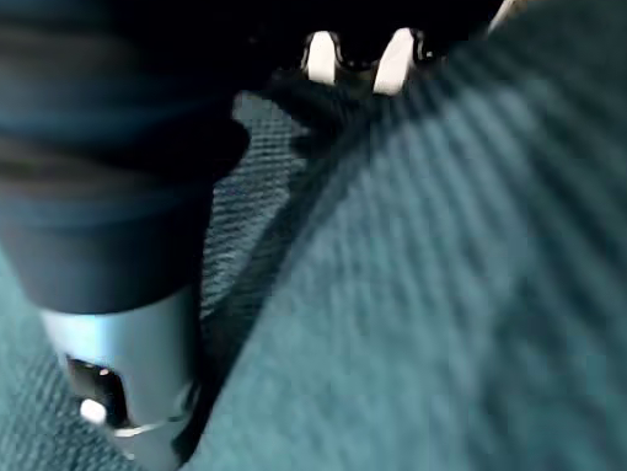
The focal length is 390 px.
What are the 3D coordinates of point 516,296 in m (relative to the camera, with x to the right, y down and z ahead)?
(0.027, 0.008, 0.056)

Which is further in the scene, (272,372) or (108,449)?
(108,449)

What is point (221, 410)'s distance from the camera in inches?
2.71

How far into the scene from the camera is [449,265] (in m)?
0.07

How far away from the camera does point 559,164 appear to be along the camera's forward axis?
0.06 meters

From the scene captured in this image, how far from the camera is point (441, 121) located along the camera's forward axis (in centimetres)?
7.9

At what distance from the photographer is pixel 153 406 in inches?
2.79

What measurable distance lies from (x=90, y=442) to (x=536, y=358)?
9.6cm

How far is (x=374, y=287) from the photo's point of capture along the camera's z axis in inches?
2.86

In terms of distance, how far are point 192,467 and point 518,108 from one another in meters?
0.09

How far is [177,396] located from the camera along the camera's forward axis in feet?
0.24

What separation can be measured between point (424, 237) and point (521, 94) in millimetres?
29

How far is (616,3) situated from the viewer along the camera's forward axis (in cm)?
6.7

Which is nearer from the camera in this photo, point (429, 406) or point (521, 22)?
point (429, 406)

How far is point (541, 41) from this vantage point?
74mm

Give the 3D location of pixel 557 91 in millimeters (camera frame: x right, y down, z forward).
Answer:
(39, -23, 67)

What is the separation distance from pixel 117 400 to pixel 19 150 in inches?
1.79

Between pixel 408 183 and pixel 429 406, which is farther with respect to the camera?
pixel 408 183

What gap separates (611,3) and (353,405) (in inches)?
3.05

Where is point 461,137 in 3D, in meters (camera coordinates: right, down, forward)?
(0.027, -0.018, 0.075)
